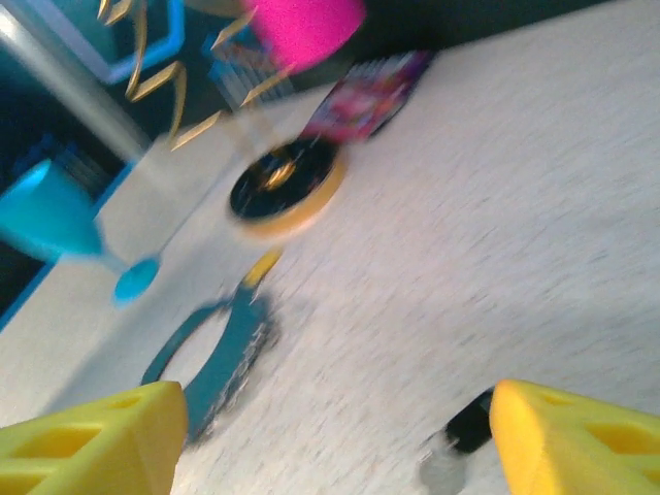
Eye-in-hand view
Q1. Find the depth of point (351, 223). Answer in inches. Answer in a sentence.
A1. That's 15.9 in.

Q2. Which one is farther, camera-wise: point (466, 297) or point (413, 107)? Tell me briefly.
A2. Point (413, 107), I'd say.

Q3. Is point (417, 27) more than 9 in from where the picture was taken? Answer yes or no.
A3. yes

